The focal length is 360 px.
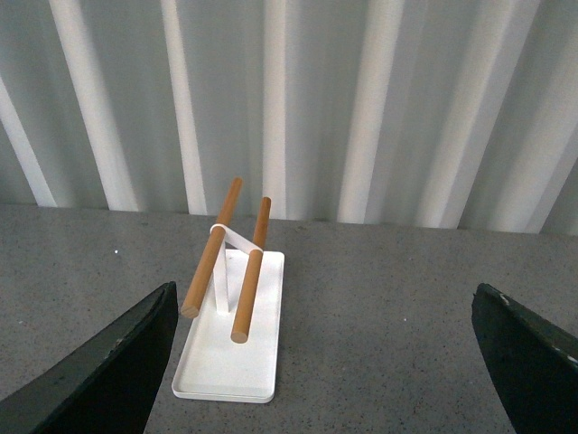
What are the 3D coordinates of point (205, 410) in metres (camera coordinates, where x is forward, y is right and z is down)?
(0.365, -0.085, 0.192)

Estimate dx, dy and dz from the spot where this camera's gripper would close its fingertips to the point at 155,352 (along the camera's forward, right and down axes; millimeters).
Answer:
(-16, -41, 10)

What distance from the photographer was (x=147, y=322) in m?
0.080

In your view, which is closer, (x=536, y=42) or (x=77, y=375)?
(x=77, y=375)

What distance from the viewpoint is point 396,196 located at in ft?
2.302

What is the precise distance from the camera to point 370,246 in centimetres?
62.8

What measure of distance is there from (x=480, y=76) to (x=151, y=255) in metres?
0.576

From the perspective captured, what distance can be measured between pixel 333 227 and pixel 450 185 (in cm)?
21.9

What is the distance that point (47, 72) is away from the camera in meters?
0.590

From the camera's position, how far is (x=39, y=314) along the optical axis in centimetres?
46.5

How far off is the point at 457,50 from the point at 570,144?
24.8 centimetres

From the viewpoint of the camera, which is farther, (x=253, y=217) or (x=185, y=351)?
(x=253, y=217)

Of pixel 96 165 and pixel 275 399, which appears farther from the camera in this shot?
pixel 96 165

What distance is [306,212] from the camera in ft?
2.282

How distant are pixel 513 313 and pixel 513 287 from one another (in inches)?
21.71

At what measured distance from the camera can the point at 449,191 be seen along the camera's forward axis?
0.643m

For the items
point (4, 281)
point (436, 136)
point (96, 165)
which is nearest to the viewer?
point (4, 281)

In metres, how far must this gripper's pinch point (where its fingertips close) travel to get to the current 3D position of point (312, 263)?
0.479

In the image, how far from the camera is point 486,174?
2.169ft

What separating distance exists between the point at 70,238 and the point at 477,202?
0.746 m

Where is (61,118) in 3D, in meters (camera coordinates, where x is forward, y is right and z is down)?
(0.637, -0.405, -0.185)

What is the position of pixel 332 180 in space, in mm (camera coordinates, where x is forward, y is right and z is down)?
(682, 83, -80)

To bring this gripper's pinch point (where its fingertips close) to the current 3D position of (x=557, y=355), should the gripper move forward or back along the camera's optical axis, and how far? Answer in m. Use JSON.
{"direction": "back", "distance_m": 0.030}

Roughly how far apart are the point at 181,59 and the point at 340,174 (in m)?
0.326

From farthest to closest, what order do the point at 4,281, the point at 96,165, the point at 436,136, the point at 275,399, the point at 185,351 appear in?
the point at 96,165, the point at 436,136, the point at 4,281, the point at 185,351, the point at 275,399

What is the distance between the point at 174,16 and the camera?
1.599 feet

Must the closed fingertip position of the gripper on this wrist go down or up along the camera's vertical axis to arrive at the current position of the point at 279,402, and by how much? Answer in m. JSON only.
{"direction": "down", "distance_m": 0.168}
